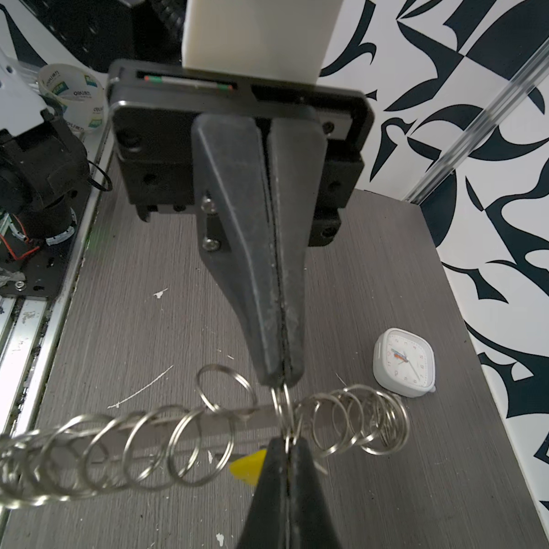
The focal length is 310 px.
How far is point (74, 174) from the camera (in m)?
0.336
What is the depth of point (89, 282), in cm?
40.3
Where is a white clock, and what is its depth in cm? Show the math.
Location: (403, 351)
Edges: (373, 362), (434, 362)
Span in the image = 434 - 373 = 61 px
Actual span ≈ 10.4 cm
Distance = focal length * actual span / span in the image = 310 * 10.4 / 61 = 52.9 cm
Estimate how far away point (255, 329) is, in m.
0.093
